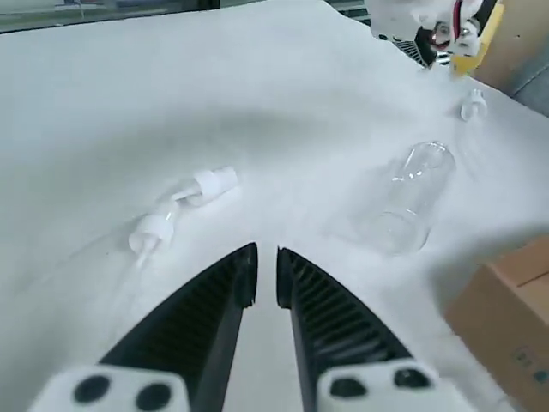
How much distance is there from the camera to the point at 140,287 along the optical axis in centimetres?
22.9

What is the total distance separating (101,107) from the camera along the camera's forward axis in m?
0.364

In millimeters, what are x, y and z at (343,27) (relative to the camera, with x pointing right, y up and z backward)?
(94, 268, -583)

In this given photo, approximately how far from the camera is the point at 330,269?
0.251 meters

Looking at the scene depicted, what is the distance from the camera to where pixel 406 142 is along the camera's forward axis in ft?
1.209

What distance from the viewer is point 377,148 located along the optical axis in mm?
358

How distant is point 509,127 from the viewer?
405 mm

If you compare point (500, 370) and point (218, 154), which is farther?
point (218, 154)

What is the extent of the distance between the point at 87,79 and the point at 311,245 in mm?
302

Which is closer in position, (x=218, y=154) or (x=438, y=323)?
(x=438, y=323)

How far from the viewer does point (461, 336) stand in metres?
0.221

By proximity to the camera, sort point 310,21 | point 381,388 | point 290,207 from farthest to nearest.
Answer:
point 310,21, point 290,207, point 381,388

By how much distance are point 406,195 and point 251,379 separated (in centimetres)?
19.0

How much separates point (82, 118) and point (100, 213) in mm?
128

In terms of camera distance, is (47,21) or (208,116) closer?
(208,116)

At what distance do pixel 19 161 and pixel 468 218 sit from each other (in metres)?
0.350

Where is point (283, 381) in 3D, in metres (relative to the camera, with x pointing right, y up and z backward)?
(0.001, -0.089, -0.196)

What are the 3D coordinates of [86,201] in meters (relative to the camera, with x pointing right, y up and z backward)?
(-0.139, 0.004, -0.276)

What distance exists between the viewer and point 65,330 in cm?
20.7

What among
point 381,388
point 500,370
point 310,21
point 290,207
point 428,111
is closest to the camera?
point 381,388

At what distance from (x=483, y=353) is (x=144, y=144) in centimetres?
28.7

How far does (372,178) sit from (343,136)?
0.205 ft

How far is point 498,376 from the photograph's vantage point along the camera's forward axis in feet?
0.661
